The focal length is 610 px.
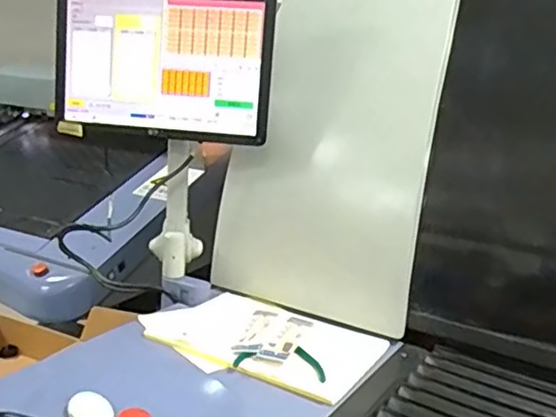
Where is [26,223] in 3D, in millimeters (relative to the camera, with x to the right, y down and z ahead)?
(-818, 51, 1949)

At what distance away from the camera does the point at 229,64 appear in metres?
1.043

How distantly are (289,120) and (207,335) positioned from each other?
1.416ft

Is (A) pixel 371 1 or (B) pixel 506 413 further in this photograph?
(A) pixel 371 1

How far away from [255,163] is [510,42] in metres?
0.486

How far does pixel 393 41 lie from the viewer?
1088 mm

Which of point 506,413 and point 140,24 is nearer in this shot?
point 506,413

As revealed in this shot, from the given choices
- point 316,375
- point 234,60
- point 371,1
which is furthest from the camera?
point 371,1

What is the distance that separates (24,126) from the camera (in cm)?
271.0

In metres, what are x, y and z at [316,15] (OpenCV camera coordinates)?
(0.071, -0.363, 1.156)

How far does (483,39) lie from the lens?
106.6cm

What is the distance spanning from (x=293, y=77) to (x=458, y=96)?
11.45 inches

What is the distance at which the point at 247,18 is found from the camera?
40.39 inches

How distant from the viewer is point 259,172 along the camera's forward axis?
1175 mm

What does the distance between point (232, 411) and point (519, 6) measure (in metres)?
0.787

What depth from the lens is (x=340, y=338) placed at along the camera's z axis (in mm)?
1016

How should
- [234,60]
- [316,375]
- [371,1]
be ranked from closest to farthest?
[316,375], [234,60], [371,1]

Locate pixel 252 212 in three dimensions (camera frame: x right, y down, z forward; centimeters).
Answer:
(-4.9, 0.8, 117.6)

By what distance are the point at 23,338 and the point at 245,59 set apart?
91.0 cm

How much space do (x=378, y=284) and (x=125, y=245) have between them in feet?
3.049

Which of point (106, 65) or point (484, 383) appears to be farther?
point (106, 65)

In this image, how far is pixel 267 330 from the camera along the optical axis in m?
0.973

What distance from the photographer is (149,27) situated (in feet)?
3.455
